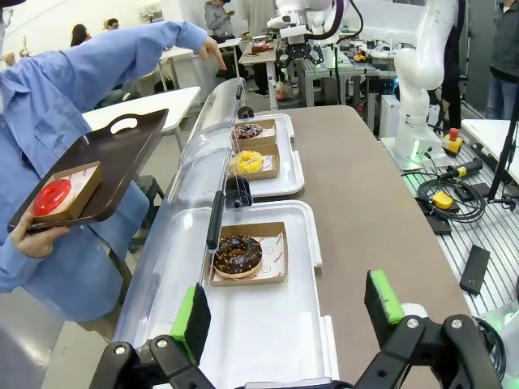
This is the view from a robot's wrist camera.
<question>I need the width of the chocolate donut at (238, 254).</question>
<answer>82 millimeters.</answer>
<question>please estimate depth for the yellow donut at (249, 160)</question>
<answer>757 millimeters.</answer>
